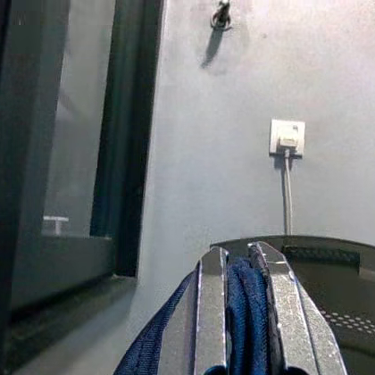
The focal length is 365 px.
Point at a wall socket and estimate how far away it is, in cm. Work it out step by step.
Pixel: (288, 137)
Endpoints: (269, 137), (304, 139)
Span in the image = √((304 − 269)² + (139 − 137)²) = 35 px
True span ≈ 8.7 cm
Distance from the camera = focal length × true span ÷ span in the image = 365 × 8.7 ÷ 35 = 90.7 cm
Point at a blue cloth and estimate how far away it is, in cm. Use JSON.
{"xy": [245, 336], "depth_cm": 7.8}
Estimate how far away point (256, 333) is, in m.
0.077
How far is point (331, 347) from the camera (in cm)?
7.3
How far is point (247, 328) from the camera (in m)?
0.079
